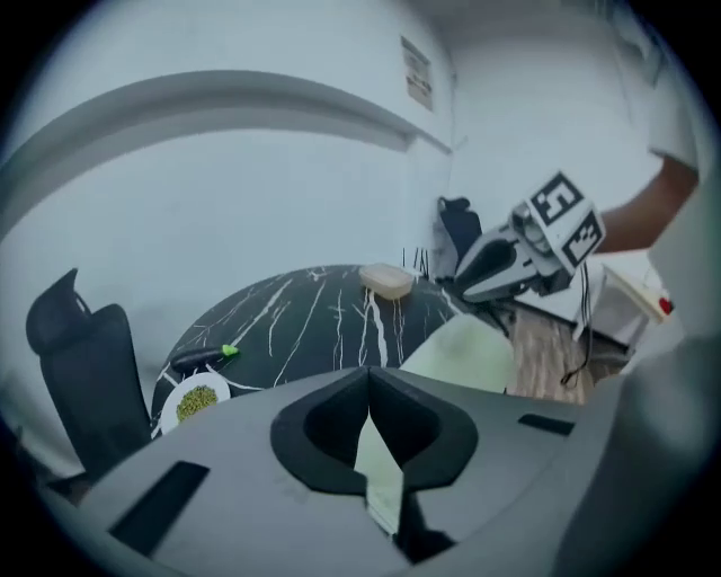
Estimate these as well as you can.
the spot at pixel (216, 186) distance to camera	45 cm
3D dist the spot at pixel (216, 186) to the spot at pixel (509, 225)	82 cm
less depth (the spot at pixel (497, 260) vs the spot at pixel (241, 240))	The spot at pixel (497, 260)
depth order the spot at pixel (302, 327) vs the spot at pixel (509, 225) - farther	The spot at pixel (302, 327)
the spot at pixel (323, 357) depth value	31 cm
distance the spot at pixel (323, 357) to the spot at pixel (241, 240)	59 cm
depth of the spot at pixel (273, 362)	30 cm
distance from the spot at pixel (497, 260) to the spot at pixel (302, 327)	41 cm
